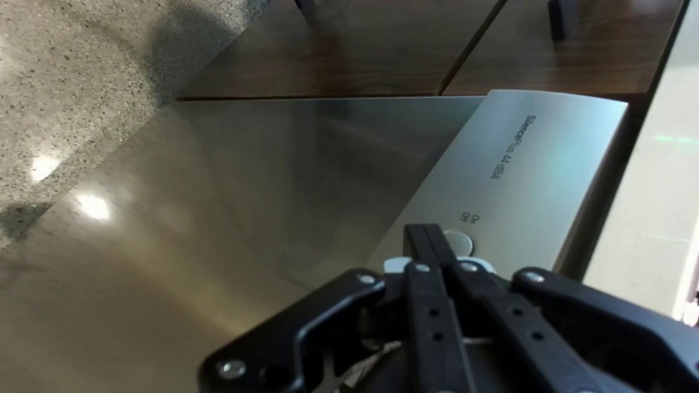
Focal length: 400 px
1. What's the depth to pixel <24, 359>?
about 0.389 metres
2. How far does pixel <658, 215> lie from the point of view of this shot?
about 0.197 metres
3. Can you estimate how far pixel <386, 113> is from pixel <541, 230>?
about 0.192 metres
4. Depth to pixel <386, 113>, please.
about 0.363 metres
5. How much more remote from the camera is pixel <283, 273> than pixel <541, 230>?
about 0.081 metres
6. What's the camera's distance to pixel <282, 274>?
about 0.291 metres
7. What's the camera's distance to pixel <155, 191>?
about 0.498 metres
